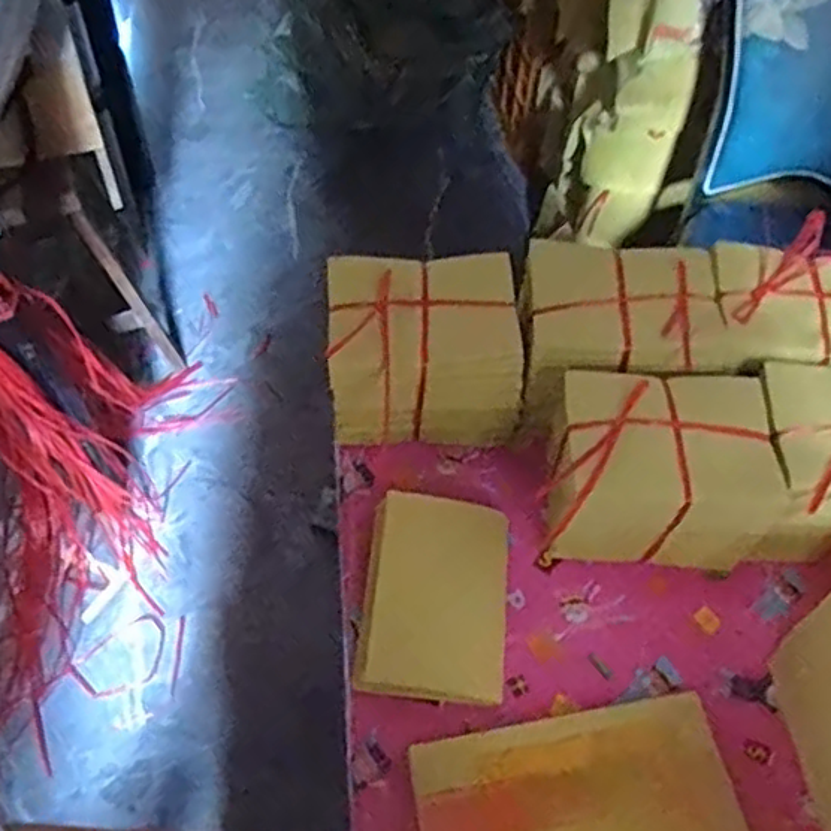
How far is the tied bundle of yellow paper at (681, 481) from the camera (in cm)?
72.4
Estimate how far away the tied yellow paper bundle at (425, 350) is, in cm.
77.7
